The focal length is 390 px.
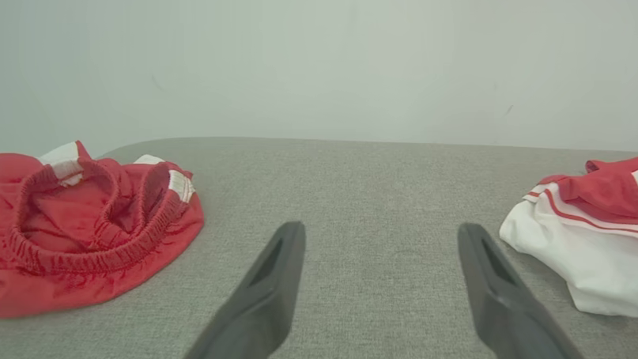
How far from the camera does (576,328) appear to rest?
0.208m

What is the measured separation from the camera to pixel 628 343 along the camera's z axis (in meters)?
0.197

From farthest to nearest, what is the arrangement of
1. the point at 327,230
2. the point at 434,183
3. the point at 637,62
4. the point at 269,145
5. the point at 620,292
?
the point at 637,62 > the point at 269,145 > the point at 434,183 > the point at 327,230 > the point at 620,292

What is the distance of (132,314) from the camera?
24.7cm

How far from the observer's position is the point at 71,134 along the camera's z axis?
29.68 inches

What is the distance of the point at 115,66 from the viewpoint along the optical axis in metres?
0.694

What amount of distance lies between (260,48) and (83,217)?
441 millimetres

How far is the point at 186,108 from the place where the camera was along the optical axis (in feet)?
2.329

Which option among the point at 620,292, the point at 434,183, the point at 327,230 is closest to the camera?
the point at 620,292

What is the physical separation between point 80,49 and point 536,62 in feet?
2.432

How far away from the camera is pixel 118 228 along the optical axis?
0.885ft

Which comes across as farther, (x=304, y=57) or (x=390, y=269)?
(x=304, y=57)

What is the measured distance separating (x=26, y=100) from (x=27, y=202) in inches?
22.17

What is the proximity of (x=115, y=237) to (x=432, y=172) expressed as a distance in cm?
28.5

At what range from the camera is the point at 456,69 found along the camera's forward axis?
0.625 meters

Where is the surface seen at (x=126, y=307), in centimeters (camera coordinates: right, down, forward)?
(-12.2, 8.2, 25.1)

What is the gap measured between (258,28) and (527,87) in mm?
447

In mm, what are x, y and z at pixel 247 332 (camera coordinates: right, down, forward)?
(-14, 30, 75)

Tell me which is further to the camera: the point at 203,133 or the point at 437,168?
the point at 203,133

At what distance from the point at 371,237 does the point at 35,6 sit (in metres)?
0.688

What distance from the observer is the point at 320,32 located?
63.1cm

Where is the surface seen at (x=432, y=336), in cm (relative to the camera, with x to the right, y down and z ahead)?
(6.7, 9.3, 21.3)

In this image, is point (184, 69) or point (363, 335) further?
point (184, 69)
